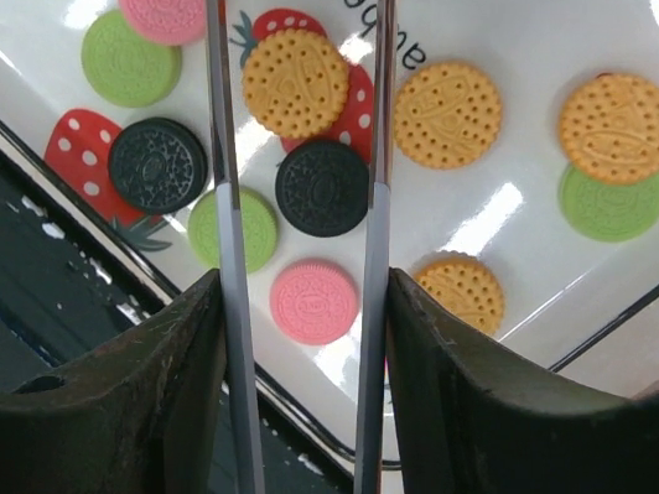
Which sideways error, right or left from the camera's view, does the green cookie at (612, 213) have when the gripper is the reference?
Options: left | right
Answer: right
What sign is the orange cookie at (618, 124)'s horizontal offset from centre if rightward counts as positive, negative or positive?
Options: positive | negative
Answer: positive
Would a small pan to the left move the orange cookie at (618, 124) closer to the edge of the picture?
Options: no | yes
Answer: yes
Coming at the green cookie at (612, 213) from the side nearest the gripper: is that from the right or left in the image?
Options: left | right
Answer: left
